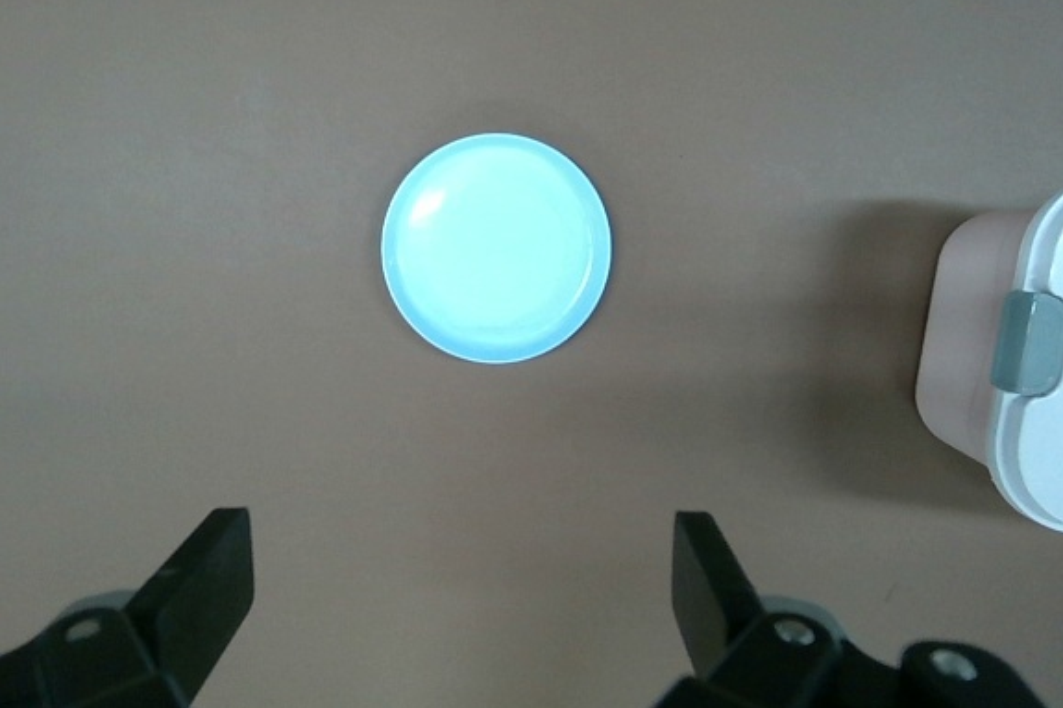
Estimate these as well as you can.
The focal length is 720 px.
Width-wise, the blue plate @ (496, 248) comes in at 188 millimetres.
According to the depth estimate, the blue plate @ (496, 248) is 594 millimetres from the camera.
